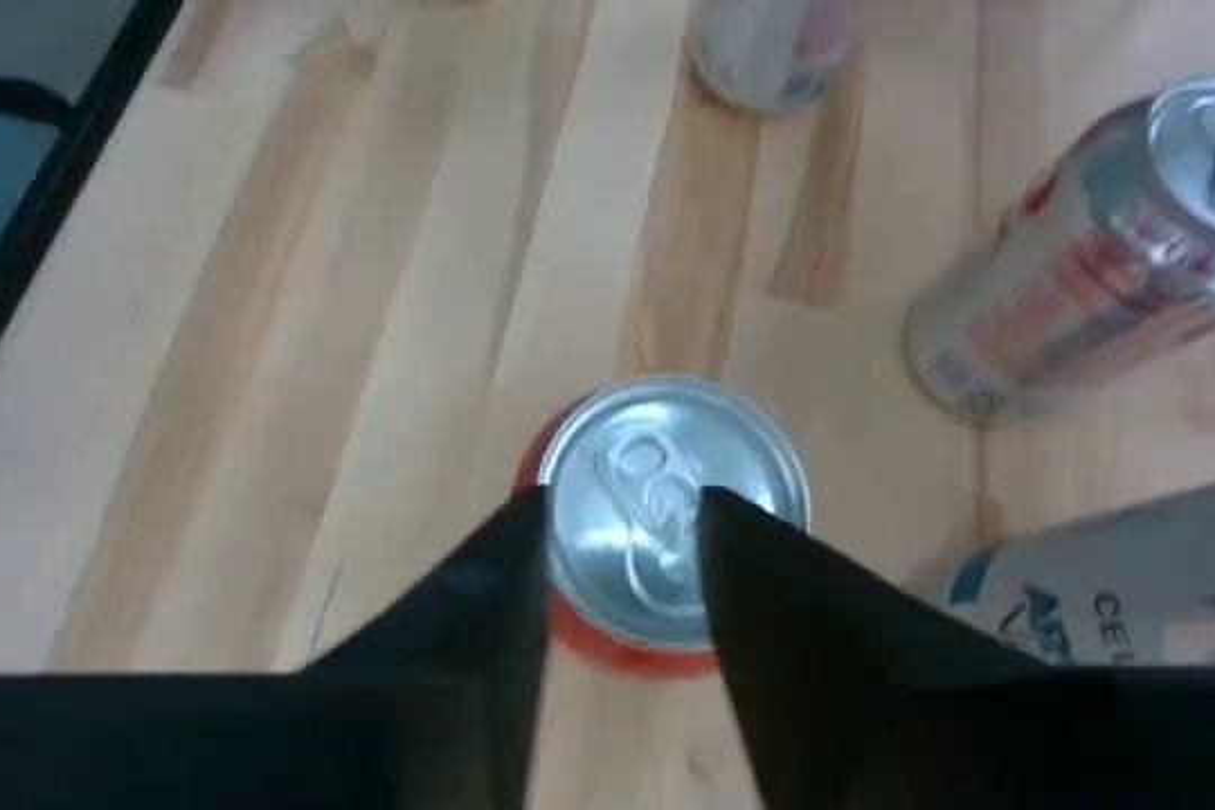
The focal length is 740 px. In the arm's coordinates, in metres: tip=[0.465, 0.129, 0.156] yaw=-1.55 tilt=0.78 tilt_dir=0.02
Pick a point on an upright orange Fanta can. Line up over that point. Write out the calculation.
Upright orange Fanta can: at (660, 541)
Spot straight below the gripper: (625, 568)
Offset right in the image ≈ 0.006 m
Offset up in the image ≈ 0.006 m
Image right, in the arm's axes = (cos(yaw), sin(yaw)) = (cos(-1.55), sin(-1.55)) = (0.021, -1.000)
Image up, in the arm's axes = (-sin(yaw), cos(yaw)) = (1.000, 0.021)
Move = offset right · image right + offset up · image up = 0.006 · (0.021, -1.000) + 0.006 · (1.000, 0.021) = (0.006, -0.006) m
Target = tip + move = (0.465, 0.129) + (0.006, -0.006) = (0.471, 0.123) m
Length of the move = √(0.006² + (-0.006)²) = 0.008 m
Lined up before the move (within 0.02 m)? 0.008 < 0.02, so yes
